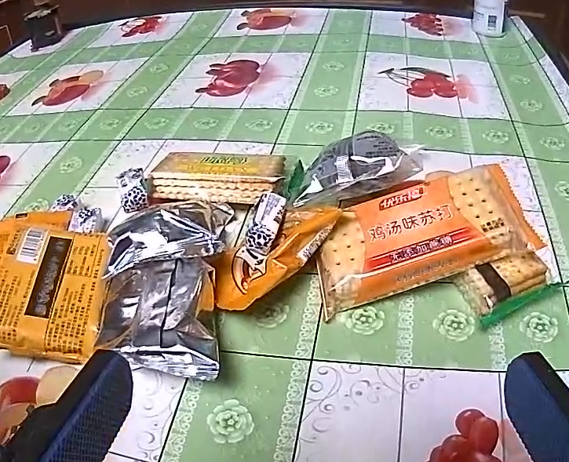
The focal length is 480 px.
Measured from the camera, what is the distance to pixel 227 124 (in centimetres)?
41.5

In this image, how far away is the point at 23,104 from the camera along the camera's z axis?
19.98 inches

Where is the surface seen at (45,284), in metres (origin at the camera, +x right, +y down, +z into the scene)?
(-0.136, 0.031, 0.250)

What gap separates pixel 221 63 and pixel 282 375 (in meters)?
0.394

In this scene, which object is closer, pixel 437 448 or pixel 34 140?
pixel 437 448

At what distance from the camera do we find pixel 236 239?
297mm

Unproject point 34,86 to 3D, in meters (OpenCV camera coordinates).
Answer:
(-0.325, -0.183, 0.545)

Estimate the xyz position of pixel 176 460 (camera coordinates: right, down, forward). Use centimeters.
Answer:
(-5.1, 10.5, 20.1)

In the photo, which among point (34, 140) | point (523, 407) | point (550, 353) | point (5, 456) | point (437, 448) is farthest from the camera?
point (34, 140)

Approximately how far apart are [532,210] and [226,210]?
0.679 ft

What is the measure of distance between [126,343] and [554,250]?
0.256 metres

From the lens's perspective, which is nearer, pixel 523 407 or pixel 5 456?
pixel 5 456

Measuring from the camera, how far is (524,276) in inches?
9.35

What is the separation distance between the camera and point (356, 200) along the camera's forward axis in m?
0.292

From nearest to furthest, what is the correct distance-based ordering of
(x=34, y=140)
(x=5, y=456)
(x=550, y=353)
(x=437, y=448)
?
(x=5, y=456)
(x=437, y=448)
(x=550, y=353)
(x=34, y=140)

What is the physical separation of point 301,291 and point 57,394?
0.148m

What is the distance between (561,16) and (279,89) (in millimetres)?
1110

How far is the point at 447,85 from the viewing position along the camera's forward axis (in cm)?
44.5

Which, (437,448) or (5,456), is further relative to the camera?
(437,448)

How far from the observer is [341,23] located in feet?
1.935

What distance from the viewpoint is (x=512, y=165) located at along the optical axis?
342 mm

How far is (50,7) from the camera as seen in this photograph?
66.0 centimetres

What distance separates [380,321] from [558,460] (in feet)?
0.573
